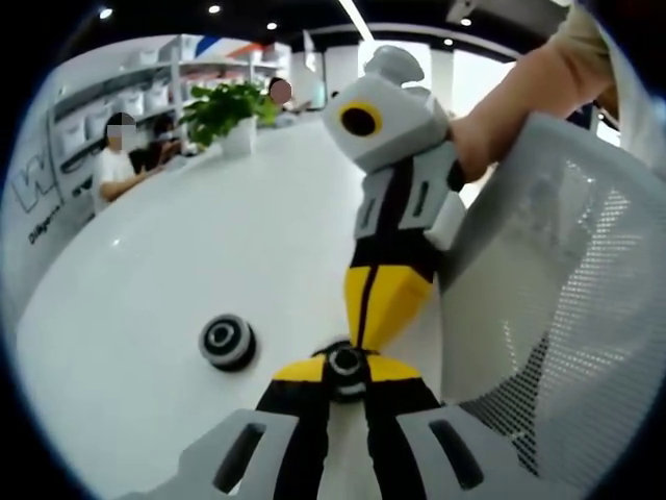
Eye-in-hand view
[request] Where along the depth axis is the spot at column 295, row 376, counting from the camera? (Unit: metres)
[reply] approximately 0.087 m
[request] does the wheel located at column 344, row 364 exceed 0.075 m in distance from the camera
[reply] yes
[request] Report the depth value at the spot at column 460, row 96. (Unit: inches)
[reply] approximately 131.3 in
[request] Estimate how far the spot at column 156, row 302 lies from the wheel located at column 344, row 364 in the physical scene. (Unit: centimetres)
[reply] approximately 21.1 cm
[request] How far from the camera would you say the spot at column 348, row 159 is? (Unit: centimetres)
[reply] approximately 50.1 cm
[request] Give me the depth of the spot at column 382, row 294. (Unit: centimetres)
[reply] approximately 11.0 cm
